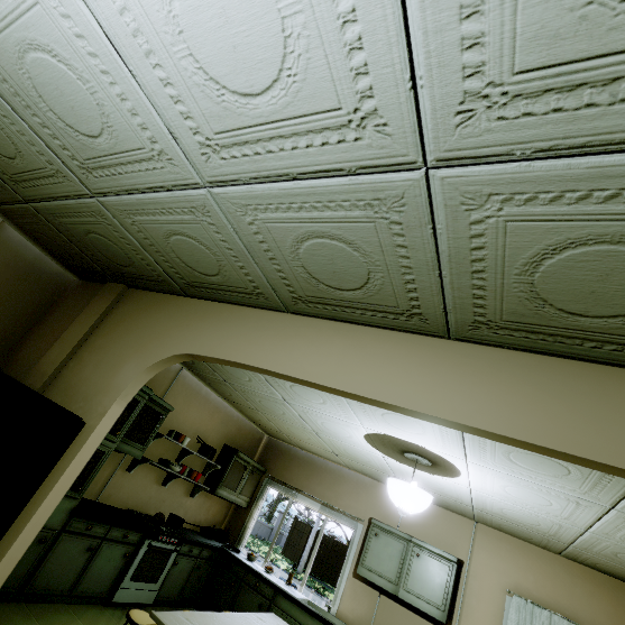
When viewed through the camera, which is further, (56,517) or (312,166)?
(56,517)

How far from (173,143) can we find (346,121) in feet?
2.63

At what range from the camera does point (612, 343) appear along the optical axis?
56.9 inches

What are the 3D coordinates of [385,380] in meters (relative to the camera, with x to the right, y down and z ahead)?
(0.37, 0.35, 1.86)

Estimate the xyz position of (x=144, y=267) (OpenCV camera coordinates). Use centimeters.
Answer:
(-132, -35, 274)

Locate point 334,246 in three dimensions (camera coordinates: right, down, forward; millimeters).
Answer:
(97, -301, 1623)

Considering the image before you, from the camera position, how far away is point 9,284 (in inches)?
131

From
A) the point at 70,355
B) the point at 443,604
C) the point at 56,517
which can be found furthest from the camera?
the point at 443,604

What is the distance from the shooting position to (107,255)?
9.36ft

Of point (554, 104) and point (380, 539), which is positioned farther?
point (380, 539)

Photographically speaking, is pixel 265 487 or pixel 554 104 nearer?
pixel 554 104

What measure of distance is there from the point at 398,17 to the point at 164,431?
216 inches

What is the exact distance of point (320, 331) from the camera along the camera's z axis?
7.21 feet

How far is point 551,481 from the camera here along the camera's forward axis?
9.49 feet

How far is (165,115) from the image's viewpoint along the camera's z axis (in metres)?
1.38

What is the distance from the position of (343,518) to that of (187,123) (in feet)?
20.7

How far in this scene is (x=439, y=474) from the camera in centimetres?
410

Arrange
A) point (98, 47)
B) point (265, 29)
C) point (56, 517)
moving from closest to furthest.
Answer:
point (265, 29)
point (98, 47)
point (56, 517)

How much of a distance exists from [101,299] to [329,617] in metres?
5.37

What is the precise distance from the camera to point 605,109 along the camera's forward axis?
85cm

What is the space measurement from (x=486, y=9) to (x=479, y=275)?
86 centimetres

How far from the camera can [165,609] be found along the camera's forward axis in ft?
16.1

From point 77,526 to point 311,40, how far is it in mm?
4787
